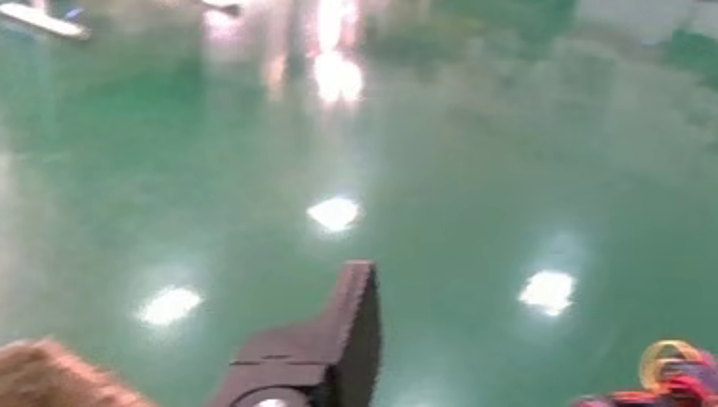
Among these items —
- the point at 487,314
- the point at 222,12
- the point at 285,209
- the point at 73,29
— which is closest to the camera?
the point at 487,314

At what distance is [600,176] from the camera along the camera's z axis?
3.260 meters

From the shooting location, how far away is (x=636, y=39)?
5.014 m

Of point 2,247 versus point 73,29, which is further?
point 73,29

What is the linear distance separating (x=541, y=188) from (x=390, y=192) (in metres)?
0.586

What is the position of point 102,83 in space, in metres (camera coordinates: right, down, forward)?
(-1.021, -0.483, 3.692)

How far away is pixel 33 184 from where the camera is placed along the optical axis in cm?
287.5

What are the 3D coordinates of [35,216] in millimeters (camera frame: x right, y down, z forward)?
(-944, 48, 2697)

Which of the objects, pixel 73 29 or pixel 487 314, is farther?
pixel 73 29

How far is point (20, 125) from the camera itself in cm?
325.5

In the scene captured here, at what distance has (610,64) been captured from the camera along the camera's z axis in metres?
4.556

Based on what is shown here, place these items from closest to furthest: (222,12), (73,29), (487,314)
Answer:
(487,314) → (73,29) → (222,12)

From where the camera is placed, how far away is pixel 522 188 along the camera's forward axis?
3.113 meters

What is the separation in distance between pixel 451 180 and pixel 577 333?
97.0 cm

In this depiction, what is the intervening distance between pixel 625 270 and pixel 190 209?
1422 mm

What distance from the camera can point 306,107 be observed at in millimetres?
3631

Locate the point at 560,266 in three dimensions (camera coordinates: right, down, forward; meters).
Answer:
(0.658, 0.204, 2.647)

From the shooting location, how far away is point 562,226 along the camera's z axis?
2.875 meters

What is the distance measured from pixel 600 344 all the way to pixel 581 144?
1434mm

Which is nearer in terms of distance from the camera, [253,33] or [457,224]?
[457,224]

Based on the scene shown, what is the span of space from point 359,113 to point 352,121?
104 mm

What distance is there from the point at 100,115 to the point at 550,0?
11.013ft

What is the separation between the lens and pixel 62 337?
2193 millimetres
